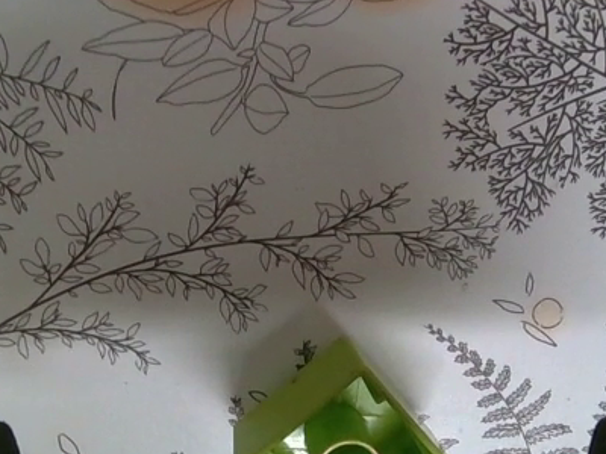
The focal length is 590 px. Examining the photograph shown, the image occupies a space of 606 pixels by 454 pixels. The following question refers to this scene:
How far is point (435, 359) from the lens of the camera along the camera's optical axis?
0.134 meters

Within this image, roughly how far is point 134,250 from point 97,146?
23mm

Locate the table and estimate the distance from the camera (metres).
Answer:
(181, 50), 0.118 metres

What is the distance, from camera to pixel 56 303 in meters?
0.122

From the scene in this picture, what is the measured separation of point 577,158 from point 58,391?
124mm

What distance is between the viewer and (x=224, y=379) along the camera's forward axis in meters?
0.129

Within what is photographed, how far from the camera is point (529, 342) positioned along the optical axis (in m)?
0.136

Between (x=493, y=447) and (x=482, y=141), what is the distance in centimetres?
7.1

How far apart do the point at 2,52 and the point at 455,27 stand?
9.2cm

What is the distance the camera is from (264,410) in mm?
126

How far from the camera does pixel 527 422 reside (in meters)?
0.139

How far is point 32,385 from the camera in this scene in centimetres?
12.4

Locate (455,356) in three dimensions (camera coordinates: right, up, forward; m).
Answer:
(0.035, -0.029, 0.134)

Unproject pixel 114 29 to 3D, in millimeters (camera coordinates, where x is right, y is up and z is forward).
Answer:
(-37, 39, 116)

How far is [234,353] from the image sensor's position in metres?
0.128
